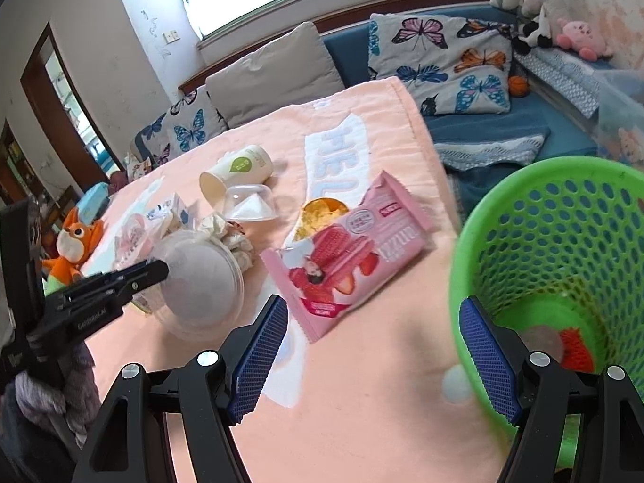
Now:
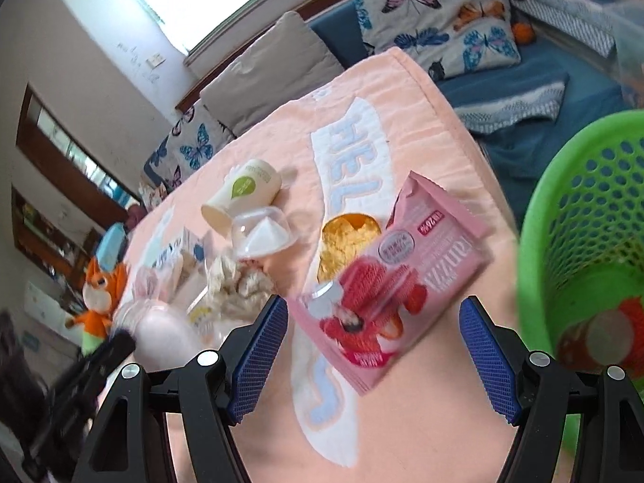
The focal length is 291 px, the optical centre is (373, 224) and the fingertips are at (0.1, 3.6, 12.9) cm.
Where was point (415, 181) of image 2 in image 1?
[385, 179]
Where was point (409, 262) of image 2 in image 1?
[368, 234]
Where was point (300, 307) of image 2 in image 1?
[275, 257]
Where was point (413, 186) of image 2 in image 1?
[382, 182]
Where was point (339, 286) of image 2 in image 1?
[312, 243]
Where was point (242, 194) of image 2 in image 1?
[239, 171]
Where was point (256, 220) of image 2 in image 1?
[248, 193]
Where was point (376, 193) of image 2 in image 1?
[352, 191]
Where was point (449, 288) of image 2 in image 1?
[396, 261]
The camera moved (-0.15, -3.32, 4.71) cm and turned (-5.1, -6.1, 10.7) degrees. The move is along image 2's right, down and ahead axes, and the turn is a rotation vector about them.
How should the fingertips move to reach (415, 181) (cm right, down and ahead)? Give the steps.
Same point in image 1: (385, 179)
Lens distortion: small
Corrected for the turn = (385, 179) rotated by (5.1, 6.1, -10.7) degrees = (405, 147)
Shift in y = 147 − 181 = -34 px
Pixels from centre = 147 − 224 = -77 px
Depth = (focal length × move down − pixels from centre × move ahead) / shift = (291 × (-3.32) − (-77) × 4.71) / (-34) = (-966.12 − (-362.67)) / (-34) = -603.45 / (-34) = 17.7 cm
Right of the camera = (x − centre x) × depth / focal length = (415 − 373) × 17.7 / 291 = 2.6 cm
Down from the camera = (y − centre y) × depth / focal length = (181 − 224) × 17.7 / 291 = -2.6 cm
Offset = (right, down, depth) − fingertips = (2.6, -2.6, 17.7) − (0.1, 3.6, 12.9) = (2.5, -6.2, 4.8) cm
Between the fingers? no
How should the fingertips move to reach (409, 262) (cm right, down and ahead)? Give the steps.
Same point in image 1: (368, 234)
Lens distortion: small
Corrected for the turn = (368, 234) rotated by (5.1, 6.1, -10.7) degrees = (398, 206)
Shift in y = 206 − 262 = -56 px
Pixels from centre = 206 − 224 = -18 px
Depth = (focal length × move down − pixels from centre × move ahead) / shift = (291 × (-3.32) − (-18) × 4.71) / (-56) = (-966.12 − (-84.78)) / (-56) = -881.34 / (-56) = 15.7 cm
Right of the camera = (x − centre x) × depth / focal length = (409 − 373) × 15.7 / 291 = 1.9 cm
Down from the camera = (y − centre y) × depth / focal length = (262 − 224) × 15.7 / 291 = 2.1 cm
Offset = (right, down, depth) − fingertips = (1.9, 2.1, 15.7) − (0.1, 3.6, 12.9) = (1.8, -1.5, 2.8) cm
Between the fingers? no
